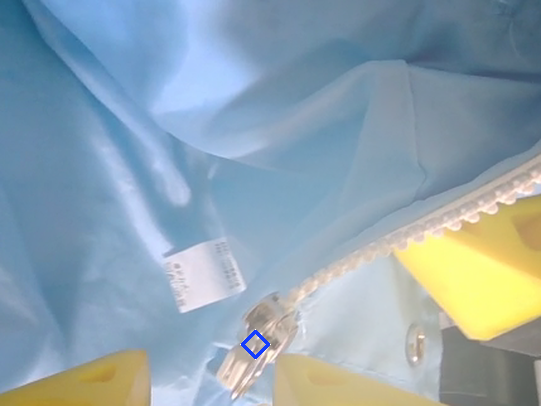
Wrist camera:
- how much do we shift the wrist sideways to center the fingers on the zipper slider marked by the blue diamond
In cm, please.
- right 0.9 cm
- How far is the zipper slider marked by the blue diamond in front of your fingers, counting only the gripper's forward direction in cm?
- 1.0 cm
